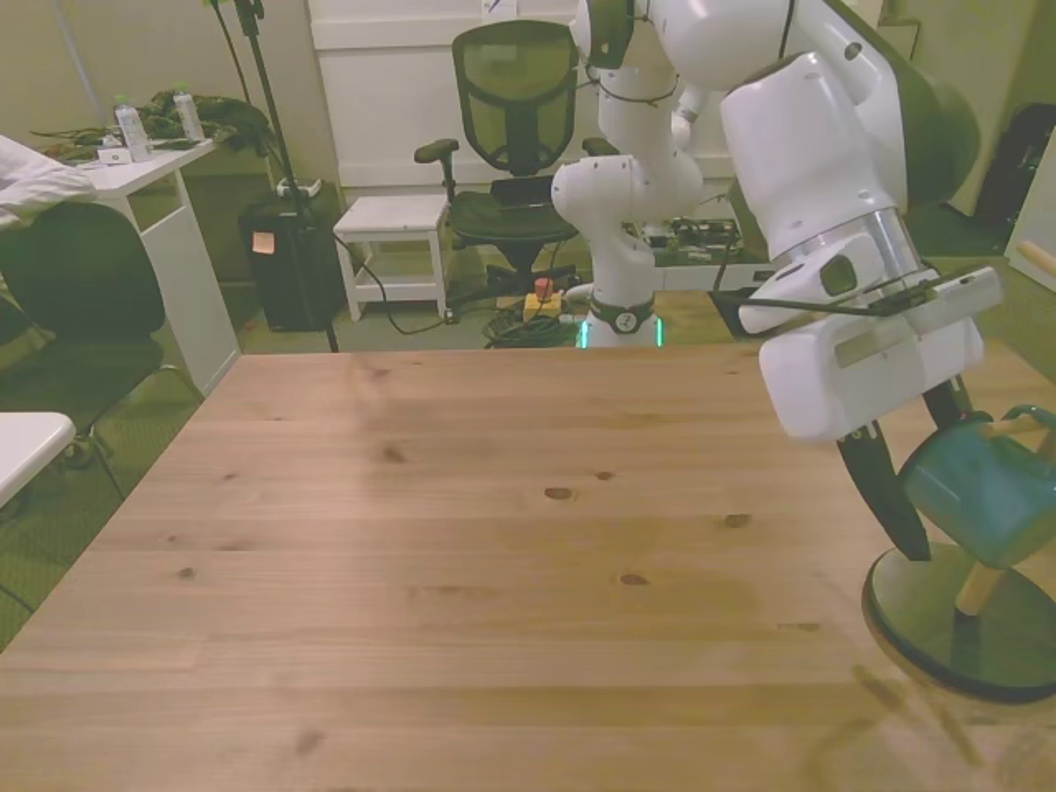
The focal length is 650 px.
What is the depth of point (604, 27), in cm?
75.0
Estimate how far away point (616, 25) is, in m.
0.744
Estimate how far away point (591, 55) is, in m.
0.788
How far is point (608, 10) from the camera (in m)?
0.740
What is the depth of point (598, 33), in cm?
75.9
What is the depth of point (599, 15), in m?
0.747
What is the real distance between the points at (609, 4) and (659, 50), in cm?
8.2
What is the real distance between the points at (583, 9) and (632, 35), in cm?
6.7
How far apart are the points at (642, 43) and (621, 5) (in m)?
0.054
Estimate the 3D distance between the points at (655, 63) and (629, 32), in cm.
6.3
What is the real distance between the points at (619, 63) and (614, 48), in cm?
2.7
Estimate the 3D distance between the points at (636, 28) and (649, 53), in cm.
3.8
